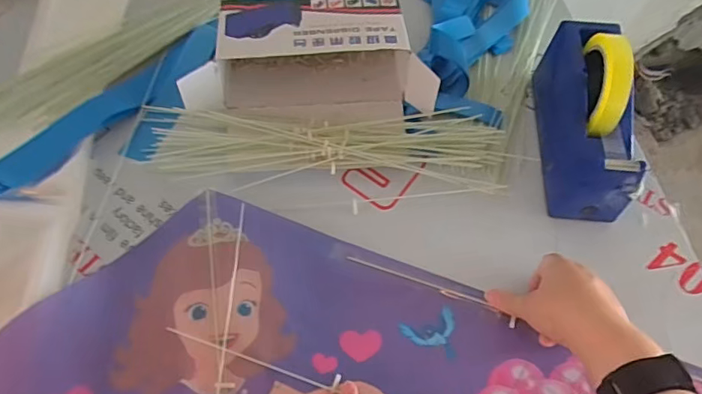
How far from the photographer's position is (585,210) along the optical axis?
0.512 metres

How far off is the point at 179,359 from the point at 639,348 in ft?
1.230

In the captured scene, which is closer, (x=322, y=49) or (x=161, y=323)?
(x=161, y=323)

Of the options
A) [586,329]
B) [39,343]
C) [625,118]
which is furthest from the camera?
[625,118]

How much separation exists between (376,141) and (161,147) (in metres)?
0.242

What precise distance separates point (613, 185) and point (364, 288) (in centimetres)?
25.9

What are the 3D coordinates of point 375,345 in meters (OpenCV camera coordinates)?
(0.023, 0.139, 0.463)

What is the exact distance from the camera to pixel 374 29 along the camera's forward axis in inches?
21.56

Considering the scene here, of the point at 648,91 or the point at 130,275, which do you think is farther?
the point at 648,91

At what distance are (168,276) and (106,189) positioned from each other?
5.00 inches

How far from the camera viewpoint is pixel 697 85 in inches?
49.58

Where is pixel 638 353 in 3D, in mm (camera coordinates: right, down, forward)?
(198, 108, 340)

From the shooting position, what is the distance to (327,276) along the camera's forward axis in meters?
0.488

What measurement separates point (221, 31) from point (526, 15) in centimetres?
40.4

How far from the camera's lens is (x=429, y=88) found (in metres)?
0.542

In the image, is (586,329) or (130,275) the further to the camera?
(130,275)

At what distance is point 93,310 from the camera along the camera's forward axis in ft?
1.518

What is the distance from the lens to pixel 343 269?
1.619 ft

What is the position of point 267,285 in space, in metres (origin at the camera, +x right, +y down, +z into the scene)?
(-0.082, 0.087, 0.485)

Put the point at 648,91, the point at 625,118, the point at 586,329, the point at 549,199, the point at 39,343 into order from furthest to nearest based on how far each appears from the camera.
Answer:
the point at 648,91 → the point at 549,199 → the point at 625,118 → the point at 39,343 → the point at 586,329

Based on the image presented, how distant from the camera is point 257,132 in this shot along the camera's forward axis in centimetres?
55.2

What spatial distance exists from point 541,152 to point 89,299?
0.498 m

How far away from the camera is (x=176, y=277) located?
0.486m
